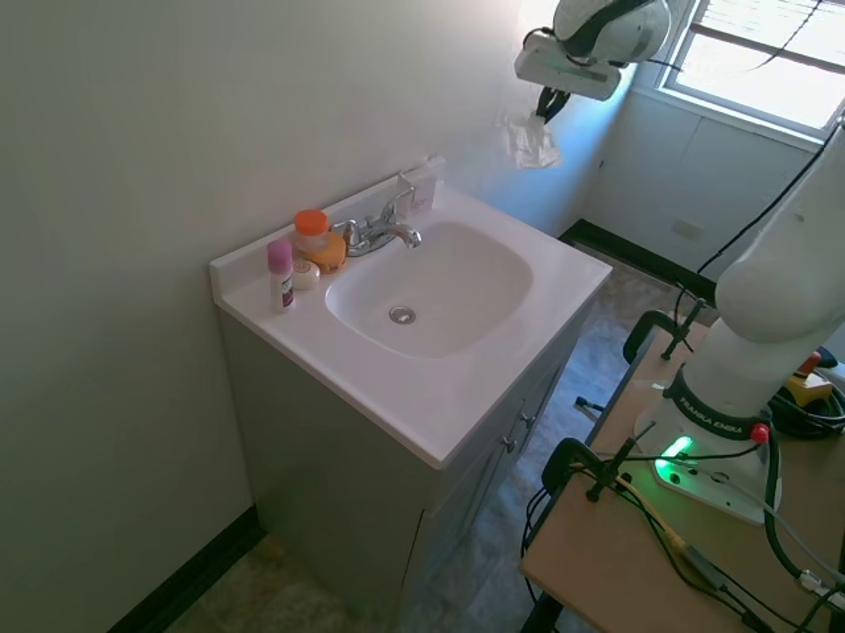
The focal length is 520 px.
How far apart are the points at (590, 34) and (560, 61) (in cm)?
20.0
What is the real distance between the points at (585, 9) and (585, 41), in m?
0.040
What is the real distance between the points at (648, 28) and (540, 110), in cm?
27.9
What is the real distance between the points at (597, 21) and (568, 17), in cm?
5.0
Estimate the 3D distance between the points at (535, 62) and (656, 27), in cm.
21.9
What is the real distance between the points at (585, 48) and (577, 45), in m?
0.013
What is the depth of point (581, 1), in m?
0.732
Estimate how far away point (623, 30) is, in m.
0.756
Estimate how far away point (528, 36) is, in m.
0.904
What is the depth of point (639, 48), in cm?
78.5
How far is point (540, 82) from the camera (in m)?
0.964
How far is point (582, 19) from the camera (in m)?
0.734
